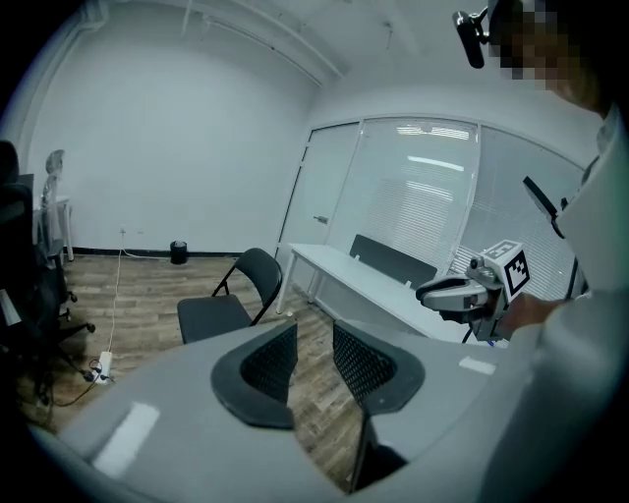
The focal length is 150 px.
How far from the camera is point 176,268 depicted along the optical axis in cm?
146.4

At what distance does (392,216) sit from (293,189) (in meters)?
1.61

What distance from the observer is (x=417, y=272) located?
1070 mm

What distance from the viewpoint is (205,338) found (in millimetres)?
560

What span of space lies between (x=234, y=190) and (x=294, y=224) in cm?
101.4

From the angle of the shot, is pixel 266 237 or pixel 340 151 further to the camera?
pixel 266 237

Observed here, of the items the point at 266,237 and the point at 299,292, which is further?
the point at 266,237

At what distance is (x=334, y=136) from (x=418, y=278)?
2.02 m

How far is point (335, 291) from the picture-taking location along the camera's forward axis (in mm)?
1669

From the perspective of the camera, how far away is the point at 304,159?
7.103 ft

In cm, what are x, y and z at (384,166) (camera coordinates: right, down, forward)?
(73.4, -83.4, 130.1)

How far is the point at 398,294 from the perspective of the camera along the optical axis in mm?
926

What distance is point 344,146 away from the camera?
1.64 m

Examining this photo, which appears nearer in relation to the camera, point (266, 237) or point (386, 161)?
point (386, 161)

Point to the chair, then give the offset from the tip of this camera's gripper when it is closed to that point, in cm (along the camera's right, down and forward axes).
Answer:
(212, 315), offset (-56.9, 32.7, 59.7)

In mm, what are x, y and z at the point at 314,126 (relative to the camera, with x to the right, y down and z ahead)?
(31, -1984, 1996)

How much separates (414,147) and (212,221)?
256.3 cm

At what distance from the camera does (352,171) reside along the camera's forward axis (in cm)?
156.3
